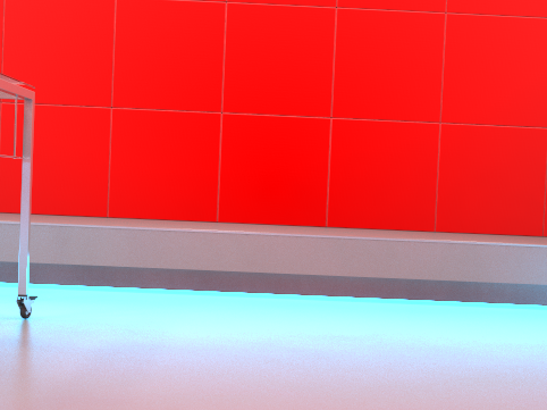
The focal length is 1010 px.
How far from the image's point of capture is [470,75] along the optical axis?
181 inches

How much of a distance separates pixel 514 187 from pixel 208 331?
216 cm

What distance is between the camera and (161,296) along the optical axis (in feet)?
12.3

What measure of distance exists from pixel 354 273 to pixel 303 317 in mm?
538

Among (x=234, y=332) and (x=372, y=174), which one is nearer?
(x=234, y=332)

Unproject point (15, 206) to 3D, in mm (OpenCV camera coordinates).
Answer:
(-1173, 6, 4603)

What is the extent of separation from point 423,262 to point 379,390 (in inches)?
66.3

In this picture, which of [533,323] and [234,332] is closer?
[234,332]

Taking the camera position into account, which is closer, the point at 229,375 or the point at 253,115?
the point at 229,375

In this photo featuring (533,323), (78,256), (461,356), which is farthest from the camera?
(78,256)

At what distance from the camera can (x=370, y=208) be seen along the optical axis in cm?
460

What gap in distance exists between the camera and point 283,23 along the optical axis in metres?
4.59

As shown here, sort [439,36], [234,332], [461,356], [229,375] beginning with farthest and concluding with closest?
[439,36], [234,332], [461,356], [229,375]

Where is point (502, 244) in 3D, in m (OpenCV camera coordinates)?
(0.87, 0.15, 3.80)

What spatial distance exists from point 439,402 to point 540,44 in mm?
2908

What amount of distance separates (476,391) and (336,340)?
712 millimetres

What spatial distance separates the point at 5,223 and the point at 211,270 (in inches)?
32.0

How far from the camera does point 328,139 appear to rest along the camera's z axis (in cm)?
460

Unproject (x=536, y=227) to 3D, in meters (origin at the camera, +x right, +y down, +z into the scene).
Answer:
(1.21, 0.10, 4.60)

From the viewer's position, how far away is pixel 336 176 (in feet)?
15.1

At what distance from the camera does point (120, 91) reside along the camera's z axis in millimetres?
4592

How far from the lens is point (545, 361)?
263 cm

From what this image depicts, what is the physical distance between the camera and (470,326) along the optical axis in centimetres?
327
